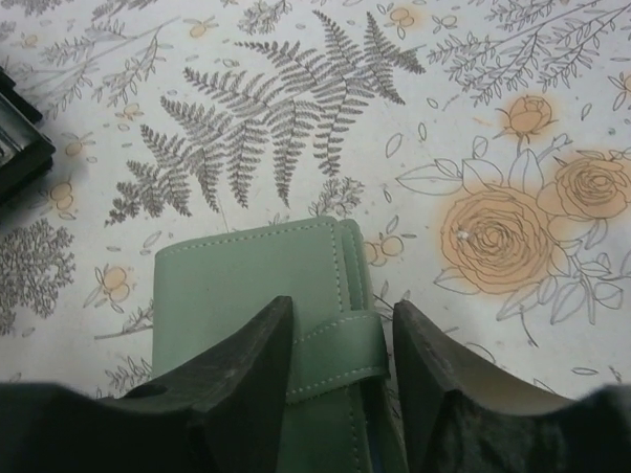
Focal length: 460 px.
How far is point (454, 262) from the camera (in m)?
0.164
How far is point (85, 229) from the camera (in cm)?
19.9
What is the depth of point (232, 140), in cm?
20.4
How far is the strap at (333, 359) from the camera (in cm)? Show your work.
True size ≈ 2.0 cm
Edge pixels: (322, 323), (342, 387)
Apparent size = √((342 - 322)² + (387 - 323)²) = 67 px
Distance = focal length · true size / apparent size = 460 · 2.0 / 67 = 13.7 cm
